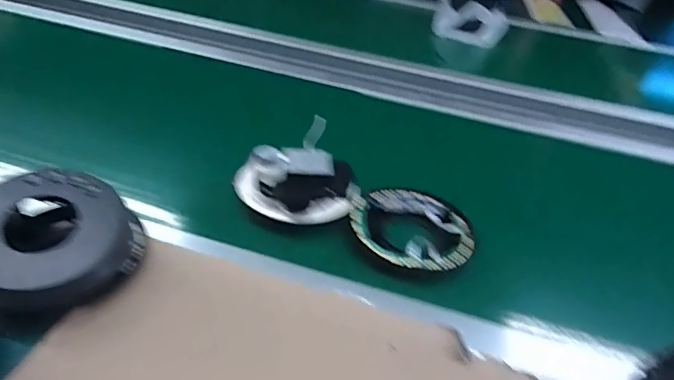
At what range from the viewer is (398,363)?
0.386 meters

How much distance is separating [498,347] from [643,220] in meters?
0.599

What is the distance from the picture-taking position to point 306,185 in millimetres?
484

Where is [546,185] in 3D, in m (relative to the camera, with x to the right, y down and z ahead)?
(0.386, -0.009, 0.869)

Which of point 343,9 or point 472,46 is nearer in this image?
point 472,46

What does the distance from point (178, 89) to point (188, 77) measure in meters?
0.042

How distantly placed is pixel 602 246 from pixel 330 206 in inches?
25.56

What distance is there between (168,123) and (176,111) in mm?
38

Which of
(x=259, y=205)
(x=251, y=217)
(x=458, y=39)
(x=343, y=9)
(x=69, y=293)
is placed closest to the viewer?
(x=69, y=293)

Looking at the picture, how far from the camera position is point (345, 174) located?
51.2 cm

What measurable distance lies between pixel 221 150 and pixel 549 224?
0.700m

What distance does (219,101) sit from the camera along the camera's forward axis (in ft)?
3.171

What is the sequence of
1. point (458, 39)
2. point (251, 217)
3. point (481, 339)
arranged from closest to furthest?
point (481, 339), point (458, 39), point (251, 217)

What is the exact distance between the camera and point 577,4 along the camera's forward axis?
1351mm

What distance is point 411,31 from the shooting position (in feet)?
4.174

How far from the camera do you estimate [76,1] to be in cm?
100.7

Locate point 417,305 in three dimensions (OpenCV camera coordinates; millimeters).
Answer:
(74, 107, 439)

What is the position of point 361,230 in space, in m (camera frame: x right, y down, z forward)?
(0.025, 0.041, 0.486)

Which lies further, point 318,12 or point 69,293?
point 318,12

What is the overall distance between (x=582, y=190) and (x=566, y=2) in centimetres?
76.5

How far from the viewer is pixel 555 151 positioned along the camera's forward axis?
0.827 m

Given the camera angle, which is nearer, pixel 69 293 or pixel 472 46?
pixel 69 293

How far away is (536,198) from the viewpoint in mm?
890
